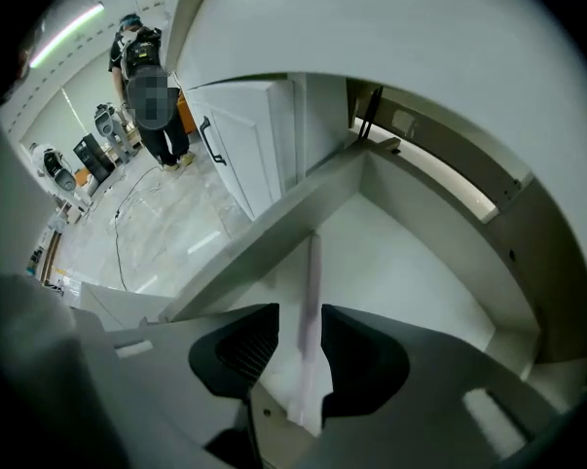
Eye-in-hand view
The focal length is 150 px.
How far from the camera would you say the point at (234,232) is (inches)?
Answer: Roughly 30.0 inches from the viewpoint.
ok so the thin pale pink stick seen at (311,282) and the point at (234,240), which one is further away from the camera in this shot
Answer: That would be the thin pale pink stick seen at (311,282).
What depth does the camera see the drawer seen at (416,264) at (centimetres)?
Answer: Its depth is about 10.6 centimetres.
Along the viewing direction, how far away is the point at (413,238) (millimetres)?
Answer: The point at (413,238) sits about 114 millimetres away.
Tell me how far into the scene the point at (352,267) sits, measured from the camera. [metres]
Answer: The point at (352,267) sits about 0.118 metres away.
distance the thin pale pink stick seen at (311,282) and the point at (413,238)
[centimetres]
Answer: Looks like 10.3 centimetres.
